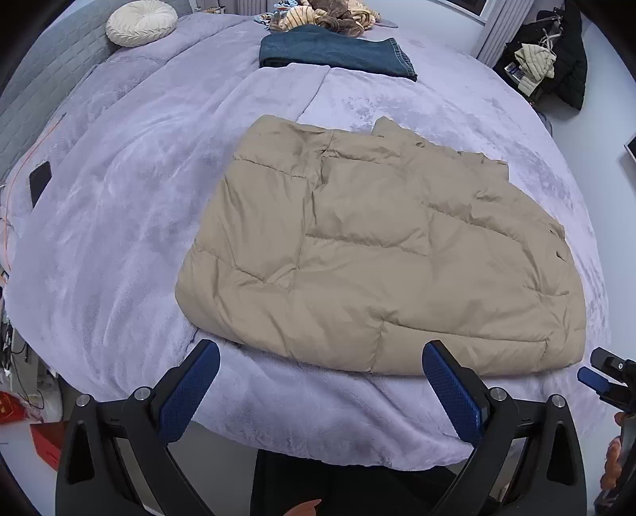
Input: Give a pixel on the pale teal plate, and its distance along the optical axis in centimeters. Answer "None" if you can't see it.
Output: None
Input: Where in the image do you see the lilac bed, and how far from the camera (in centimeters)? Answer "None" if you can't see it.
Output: (118, 238), 24.7 cm
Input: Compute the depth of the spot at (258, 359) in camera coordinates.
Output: 22.4 cm
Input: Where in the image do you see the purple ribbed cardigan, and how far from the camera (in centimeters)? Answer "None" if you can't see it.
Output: None
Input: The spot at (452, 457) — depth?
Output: 18.8 cm
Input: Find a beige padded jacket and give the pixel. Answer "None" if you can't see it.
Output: (369, 254)
